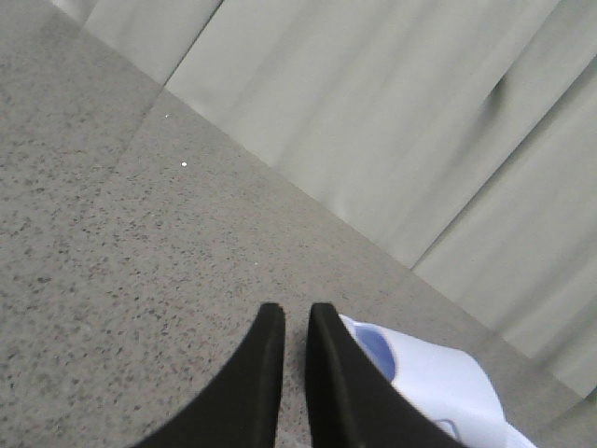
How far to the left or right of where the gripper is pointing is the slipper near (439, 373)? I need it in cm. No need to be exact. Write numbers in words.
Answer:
Right by nine centimetres
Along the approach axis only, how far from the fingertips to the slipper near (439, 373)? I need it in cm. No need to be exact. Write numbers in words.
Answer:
Fourteen centimetres
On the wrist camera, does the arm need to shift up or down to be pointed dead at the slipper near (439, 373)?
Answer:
Down
